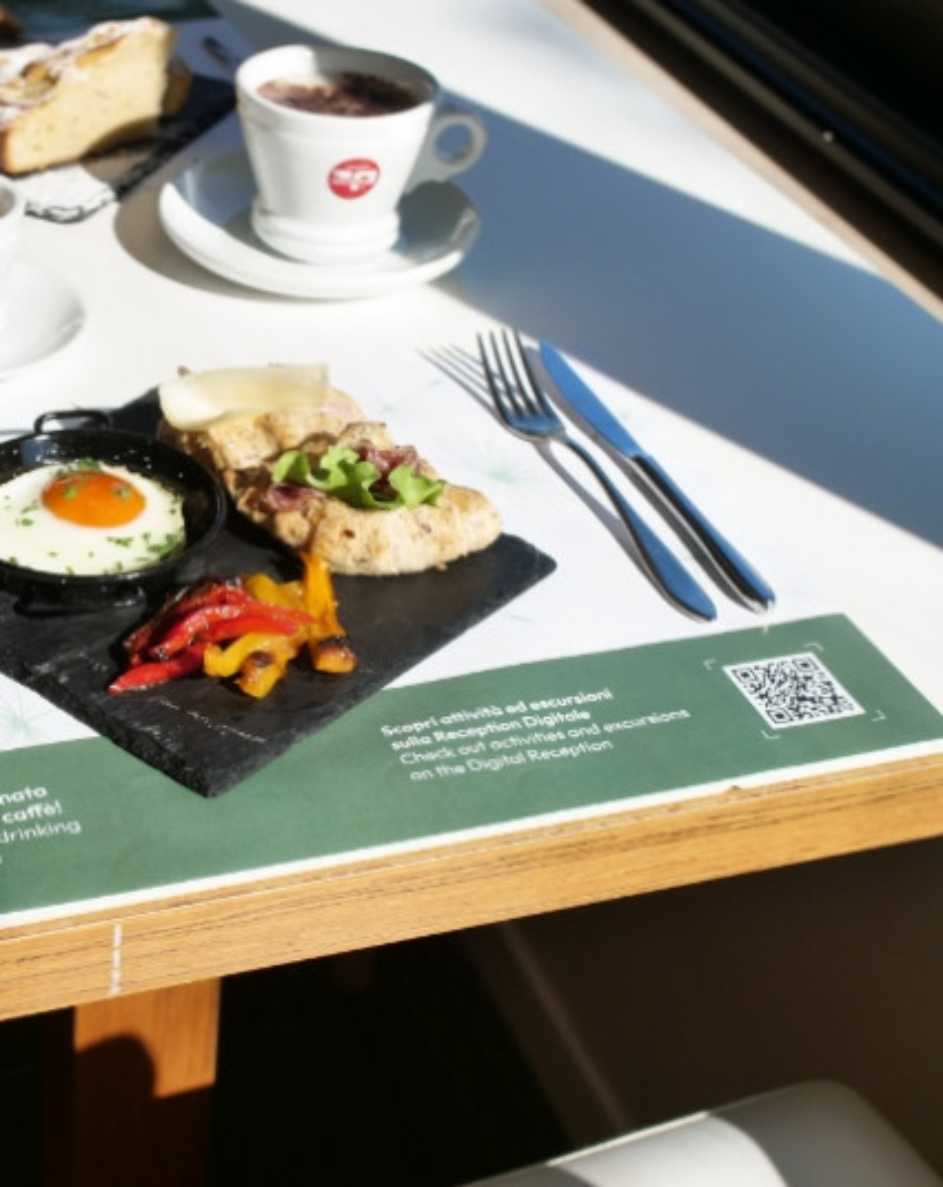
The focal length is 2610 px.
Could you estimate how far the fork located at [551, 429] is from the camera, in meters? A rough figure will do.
Around 1.13 m.
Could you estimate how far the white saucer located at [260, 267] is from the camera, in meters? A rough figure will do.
Around 1.21 m.
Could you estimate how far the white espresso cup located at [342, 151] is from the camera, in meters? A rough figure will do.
Around 1.19 m.
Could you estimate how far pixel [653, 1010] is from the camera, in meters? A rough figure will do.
Around 1.30 m.
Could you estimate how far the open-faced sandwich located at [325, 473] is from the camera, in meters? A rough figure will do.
Around 1.03 m.
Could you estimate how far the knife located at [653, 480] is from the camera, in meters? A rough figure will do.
Around 1.11 m.
